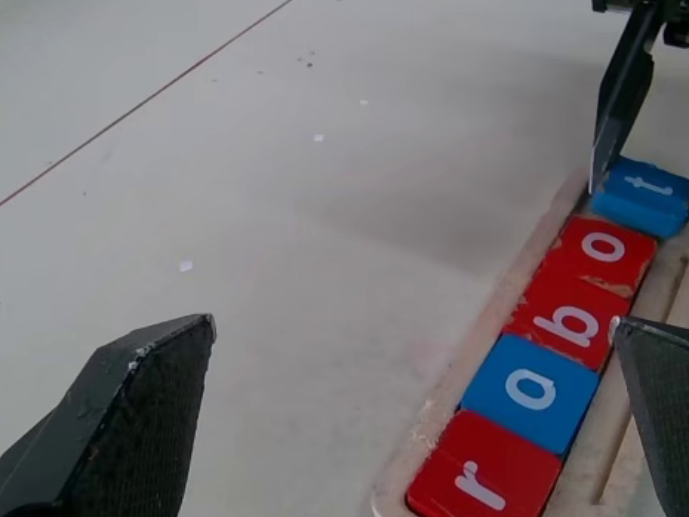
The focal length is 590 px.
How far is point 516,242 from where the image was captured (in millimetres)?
225

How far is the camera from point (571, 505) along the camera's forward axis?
0.149 metres

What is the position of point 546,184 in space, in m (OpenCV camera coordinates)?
(0.085, -0.031, 0.248)

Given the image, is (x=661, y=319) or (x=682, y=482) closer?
(x=682, y=482)

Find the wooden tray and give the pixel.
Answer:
(634, 457)

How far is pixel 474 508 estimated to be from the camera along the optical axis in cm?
14.6

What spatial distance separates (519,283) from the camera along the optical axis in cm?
20.5

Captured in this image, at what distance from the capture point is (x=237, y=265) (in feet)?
0.745

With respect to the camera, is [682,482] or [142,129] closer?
[682,482]

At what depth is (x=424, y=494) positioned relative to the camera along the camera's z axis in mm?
150

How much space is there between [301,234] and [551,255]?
0.316 feet

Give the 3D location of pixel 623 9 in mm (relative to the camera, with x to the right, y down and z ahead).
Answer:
(108, -97, 229)

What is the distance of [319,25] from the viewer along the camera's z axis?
0.368 metres

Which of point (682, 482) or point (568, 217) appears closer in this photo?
point (682, 482)

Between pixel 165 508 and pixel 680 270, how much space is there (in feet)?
0.642

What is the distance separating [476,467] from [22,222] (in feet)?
0.699

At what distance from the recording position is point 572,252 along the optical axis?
8.24 inches

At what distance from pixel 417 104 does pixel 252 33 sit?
13.0 centimetres
